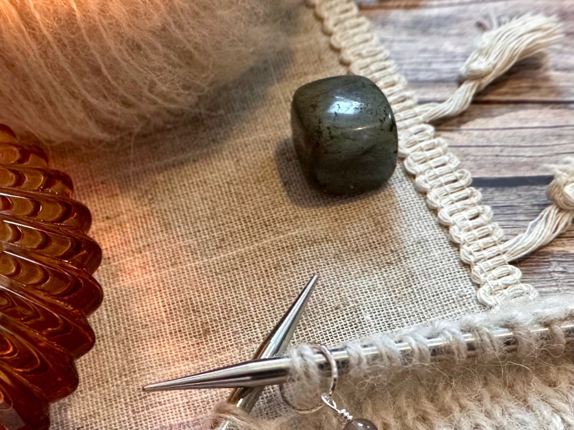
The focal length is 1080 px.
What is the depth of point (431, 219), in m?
0.20
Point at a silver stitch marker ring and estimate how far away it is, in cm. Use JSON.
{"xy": [354, 427], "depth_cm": 18.1}
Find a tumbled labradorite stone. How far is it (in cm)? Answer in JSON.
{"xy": [343, 133], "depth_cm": 19.9}
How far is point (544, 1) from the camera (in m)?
0.23
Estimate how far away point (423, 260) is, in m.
0.20
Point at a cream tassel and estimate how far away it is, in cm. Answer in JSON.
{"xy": [496, 58], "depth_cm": 21.8}
